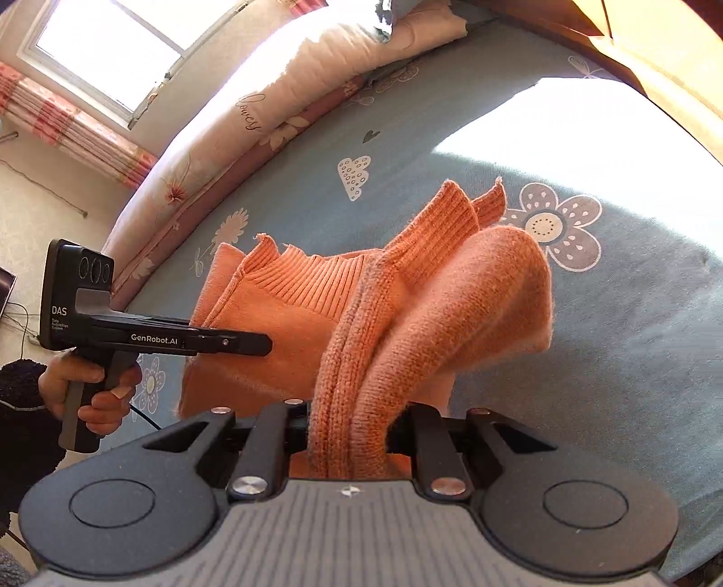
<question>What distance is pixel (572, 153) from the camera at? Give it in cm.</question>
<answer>Roughly 35.1 cm from the viewpoint.</answer>
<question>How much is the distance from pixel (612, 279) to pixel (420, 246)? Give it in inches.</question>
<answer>12.2 in</answer>
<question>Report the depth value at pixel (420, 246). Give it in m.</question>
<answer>Looks like 0.107 m.</answer>
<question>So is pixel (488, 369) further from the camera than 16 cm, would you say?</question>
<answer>Yes</answer>
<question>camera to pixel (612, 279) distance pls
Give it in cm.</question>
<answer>Somewhere near 27.8 cm.</answer>
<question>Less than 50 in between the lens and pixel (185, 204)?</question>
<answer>Yes</answer>
